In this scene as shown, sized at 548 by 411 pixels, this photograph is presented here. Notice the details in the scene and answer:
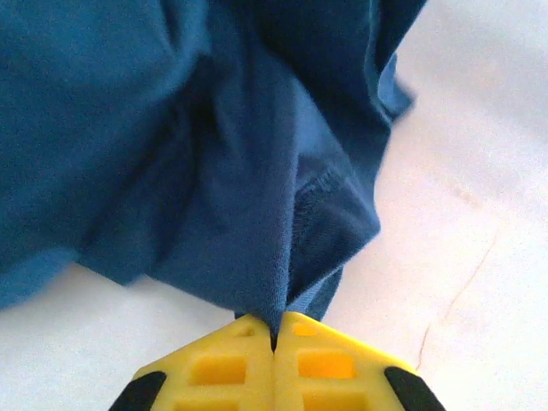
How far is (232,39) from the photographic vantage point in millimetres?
146

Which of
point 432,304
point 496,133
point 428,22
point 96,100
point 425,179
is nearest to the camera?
point 96,100

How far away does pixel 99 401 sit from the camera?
127 mm

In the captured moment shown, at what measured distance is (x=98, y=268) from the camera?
142mm

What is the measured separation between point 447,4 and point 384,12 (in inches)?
6.78

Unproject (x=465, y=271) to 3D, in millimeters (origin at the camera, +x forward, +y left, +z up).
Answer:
(173, -95, -33)

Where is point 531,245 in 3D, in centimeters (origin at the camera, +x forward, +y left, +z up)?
(18.6, -13.7, -2.1)

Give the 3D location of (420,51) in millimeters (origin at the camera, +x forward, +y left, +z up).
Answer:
(242, -102, 107)

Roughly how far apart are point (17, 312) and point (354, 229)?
13.7cm

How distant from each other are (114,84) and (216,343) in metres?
0.080

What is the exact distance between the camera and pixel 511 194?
0.651 feet

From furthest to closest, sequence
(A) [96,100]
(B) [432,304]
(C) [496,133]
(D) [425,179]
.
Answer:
(C) [496,133], (D) [425,179], (B) [432,304], (A) [96,100]

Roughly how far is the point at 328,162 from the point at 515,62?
210 mm

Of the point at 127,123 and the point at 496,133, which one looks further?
the point at 496,133

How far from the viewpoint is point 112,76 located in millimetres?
101

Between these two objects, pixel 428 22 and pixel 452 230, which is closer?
pixel 452 230

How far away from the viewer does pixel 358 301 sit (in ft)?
0.519

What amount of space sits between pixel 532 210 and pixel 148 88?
20.8cm

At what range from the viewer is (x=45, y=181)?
0.109 meters

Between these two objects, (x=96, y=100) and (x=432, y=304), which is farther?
(x=432, y=304)

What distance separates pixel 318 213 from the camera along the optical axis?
133 mm

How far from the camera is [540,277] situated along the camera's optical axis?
0.584 feet
